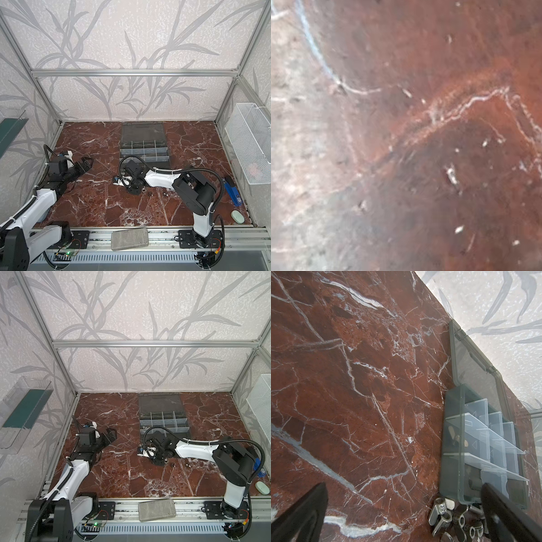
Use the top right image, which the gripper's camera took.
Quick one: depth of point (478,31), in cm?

9.7 centimeters

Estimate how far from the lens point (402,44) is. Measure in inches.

4.0 inches

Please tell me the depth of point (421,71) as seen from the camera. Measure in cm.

10.0 centimeters

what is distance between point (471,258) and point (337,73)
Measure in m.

0.057 meters

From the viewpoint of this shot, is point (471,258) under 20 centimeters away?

Yep

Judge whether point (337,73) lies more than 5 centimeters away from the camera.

Yep

